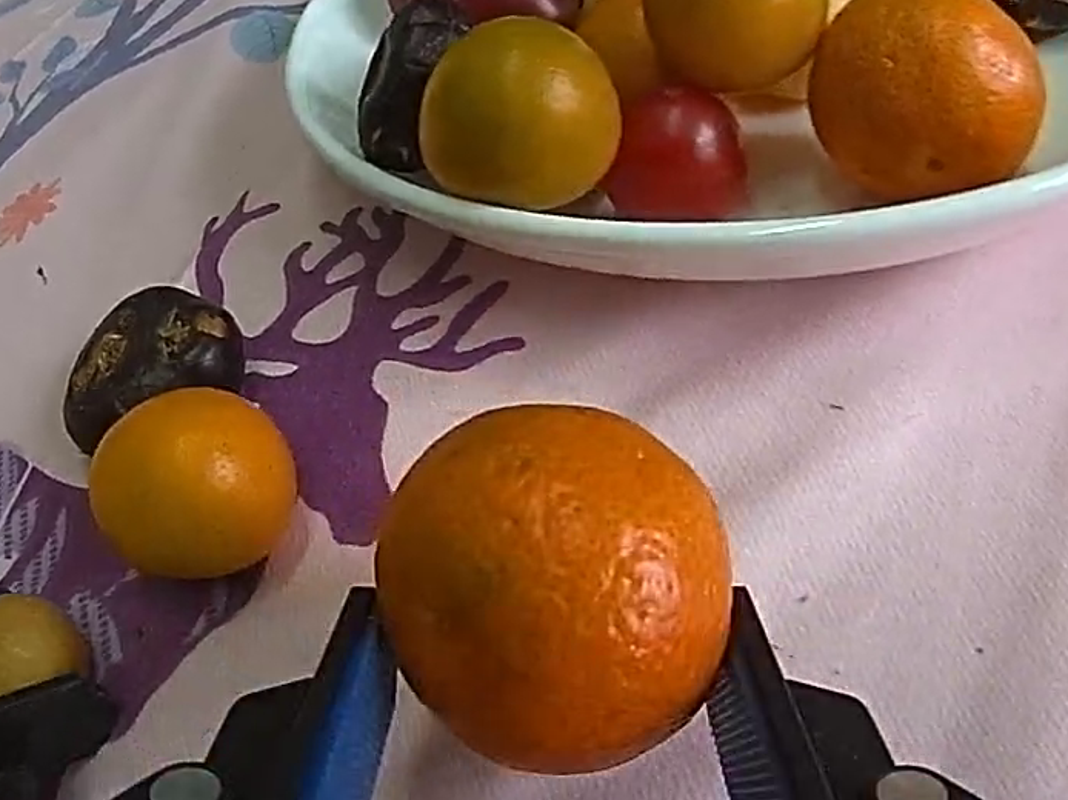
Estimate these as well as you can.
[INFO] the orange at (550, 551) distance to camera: 0.095 meters.
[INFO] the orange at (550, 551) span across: 0.039 meters.
